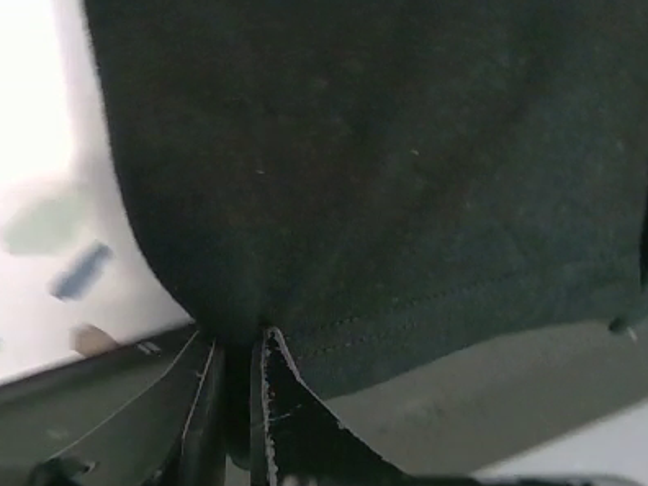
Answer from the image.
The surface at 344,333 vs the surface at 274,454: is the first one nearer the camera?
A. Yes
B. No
B.
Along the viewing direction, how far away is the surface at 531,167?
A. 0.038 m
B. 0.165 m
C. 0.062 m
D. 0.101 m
B.
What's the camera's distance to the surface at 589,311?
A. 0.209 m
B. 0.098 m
A.
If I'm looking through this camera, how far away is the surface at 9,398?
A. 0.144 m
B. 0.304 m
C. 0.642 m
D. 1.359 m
A.
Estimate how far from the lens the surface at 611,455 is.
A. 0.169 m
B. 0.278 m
B.
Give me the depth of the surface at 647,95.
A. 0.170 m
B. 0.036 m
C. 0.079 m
A.
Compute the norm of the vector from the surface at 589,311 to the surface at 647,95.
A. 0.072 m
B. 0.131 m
A.
